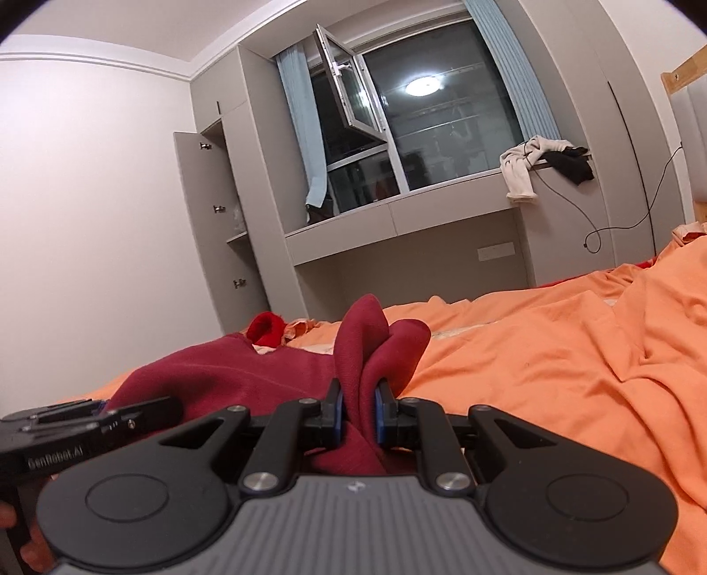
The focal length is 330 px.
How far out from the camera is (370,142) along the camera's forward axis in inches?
89.81

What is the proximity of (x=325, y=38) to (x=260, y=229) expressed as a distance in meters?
1.41

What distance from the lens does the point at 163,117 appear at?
173.5 centimetres

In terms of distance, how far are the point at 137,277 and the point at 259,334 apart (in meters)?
0.91

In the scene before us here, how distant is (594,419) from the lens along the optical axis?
0.22 metres

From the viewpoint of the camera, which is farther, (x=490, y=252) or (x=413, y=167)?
(x=413, y=167)

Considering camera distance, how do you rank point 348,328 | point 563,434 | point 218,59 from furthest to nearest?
point 218,59 → point 563,434 → point 348,328

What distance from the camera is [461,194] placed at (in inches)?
59.58

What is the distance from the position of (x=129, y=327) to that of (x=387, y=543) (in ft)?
6.27

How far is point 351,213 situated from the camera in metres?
1.77

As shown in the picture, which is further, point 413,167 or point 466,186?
point 413,167

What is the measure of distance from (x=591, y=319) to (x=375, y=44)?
263.1 centimetres

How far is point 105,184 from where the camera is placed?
4.496 feet

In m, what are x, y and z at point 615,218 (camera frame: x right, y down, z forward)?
(1.262, -0.432, 1.207)

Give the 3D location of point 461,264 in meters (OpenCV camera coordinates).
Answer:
(0.675, -0.277, 2.087)

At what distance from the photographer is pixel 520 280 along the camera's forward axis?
6.379 feet

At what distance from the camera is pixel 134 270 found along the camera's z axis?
154.5 centimetres

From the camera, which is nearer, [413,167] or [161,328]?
[161,328]

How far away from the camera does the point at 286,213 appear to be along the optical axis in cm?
200.1

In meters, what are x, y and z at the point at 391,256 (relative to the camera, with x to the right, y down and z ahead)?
(0.229, -0.348, 2.252)

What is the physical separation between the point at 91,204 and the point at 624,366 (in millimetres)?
2140

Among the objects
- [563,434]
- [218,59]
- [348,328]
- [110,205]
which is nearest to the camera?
[348,328]

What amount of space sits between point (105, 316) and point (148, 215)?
2.216 ft
